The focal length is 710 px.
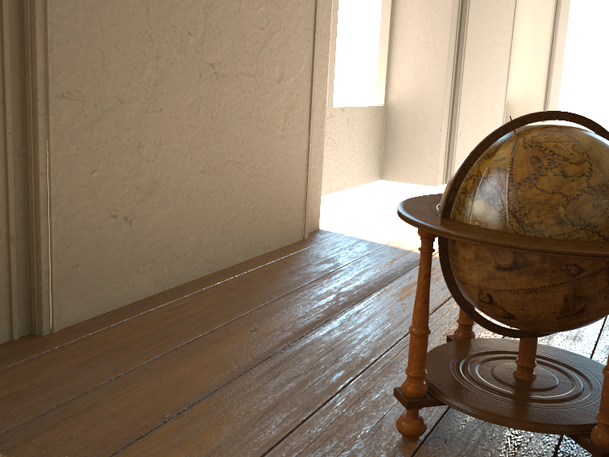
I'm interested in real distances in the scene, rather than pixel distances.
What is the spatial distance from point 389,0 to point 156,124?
6656 millimetres

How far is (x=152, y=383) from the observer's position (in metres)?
3.54

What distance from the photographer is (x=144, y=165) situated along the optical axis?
462 cm

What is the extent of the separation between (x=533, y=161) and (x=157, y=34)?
108 inches

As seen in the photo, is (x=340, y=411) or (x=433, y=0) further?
(x=433, y=0)

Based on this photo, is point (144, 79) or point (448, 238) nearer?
point (448, 238)

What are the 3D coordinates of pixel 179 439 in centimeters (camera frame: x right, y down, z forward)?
(-53, 89, 302)

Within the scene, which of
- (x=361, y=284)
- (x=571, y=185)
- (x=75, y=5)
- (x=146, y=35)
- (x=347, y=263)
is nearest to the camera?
(x=571, y=185)

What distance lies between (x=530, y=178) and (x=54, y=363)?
2.54 metres

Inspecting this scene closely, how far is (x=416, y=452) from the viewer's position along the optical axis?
118 inches

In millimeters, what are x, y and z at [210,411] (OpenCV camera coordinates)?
(-428, 836, 3274)

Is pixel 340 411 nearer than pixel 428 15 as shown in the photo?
Yes

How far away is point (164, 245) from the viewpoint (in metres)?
4.93

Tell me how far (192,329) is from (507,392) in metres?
1.98

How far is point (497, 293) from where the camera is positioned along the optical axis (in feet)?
9.31

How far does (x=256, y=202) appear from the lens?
19.4 feet

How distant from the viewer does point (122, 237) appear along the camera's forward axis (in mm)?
4540

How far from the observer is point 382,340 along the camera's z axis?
4263 mm

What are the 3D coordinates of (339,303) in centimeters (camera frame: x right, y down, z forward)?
(24, 52, 492)

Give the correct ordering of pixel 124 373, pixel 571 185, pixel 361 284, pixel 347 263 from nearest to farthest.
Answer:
pixel 571 185 < pixel 124 373 < pixel 361 284 < pixel 347 263

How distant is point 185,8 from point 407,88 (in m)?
6.26

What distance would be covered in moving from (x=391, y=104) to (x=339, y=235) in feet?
14.0

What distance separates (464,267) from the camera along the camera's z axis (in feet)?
9.57
